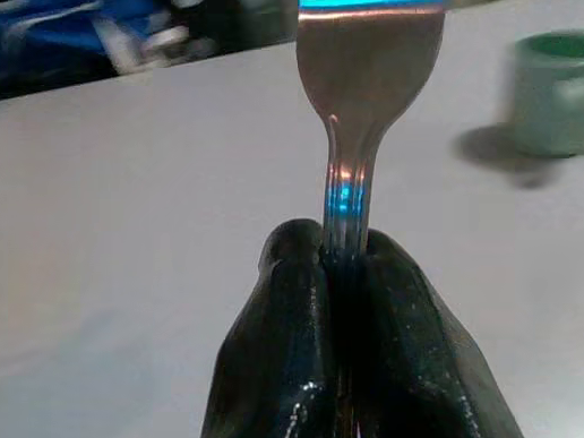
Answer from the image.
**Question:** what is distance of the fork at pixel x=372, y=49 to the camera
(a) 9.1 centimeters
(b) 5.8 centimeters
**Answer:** (a) 9.1 centimeters

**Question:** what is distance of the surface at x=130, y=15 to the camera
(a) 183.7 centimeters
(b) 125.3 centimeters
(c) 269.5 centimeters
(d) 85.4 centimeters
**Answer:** (d) 85.4 centimeters

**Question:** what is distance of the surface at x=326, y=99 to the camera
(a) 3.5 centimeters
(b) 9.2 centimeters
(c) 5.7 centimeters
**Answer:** (b) 9.2 centimeters

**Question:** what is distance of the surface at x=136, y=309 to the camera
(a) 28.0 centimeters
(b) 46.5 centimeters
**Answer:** (a) 28.0 centimeters

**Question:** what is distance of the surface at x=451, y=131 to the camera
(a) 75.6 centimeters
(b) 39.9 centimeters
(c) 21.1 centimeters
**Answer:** (b) 39.9 centimeters

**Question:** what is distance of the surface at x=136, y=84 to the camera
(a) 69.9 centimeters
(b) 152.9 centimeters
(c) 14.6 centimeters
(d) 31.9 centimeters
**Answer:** (a) 69.9 centimeters

